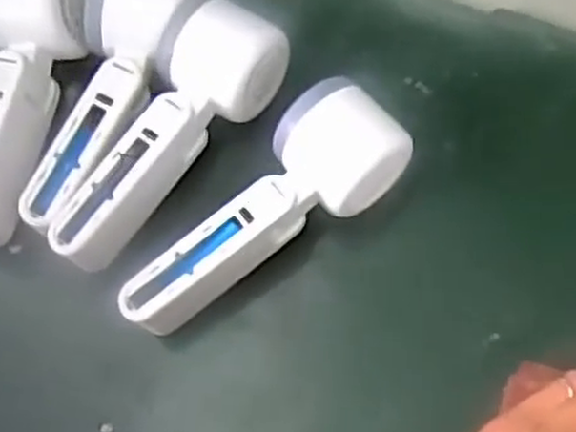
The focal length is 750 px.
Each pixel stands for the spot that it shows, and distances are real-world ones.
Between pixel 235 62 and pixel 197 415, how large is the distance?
18.9cm

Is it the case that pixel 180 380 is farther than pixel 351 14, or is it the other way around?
pixel 351 14

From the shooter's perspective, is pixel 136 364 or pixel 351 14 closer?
pixel 136 364

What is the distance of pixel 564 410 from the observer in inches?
11.47

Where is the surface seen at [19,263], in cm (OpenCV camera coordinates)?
(-14.8, 2.6, 42.9)

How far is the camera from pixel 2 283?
0.42m

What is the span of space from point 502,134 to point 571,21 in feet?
0.28

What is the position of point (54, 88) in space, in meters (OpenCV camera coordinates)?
(-0.132, -0.073, 0.440)

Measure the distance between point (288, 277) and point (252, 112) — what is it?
0.311 feet

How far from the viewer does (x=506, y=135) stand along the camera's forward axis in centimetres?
42.0

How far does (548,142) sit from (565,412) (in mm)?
177

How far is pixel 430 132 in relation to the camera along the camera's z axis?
425 millimetres

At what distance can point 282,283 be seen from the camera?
1.338ft

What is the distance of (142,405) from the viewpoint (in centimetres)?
40.9

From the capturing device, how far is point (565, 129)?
0.42 metres

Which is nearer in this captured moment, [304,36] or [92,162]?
[92,162]

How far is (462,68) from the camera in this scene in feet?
1.44

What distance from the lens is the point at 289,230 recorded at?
1.305 ft

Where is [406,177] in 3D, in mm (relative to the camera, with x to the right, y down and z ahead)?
(66, -21, 414)

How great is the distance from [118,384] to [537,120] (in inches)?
10.82

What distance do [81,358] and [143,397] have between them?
0.131 feet
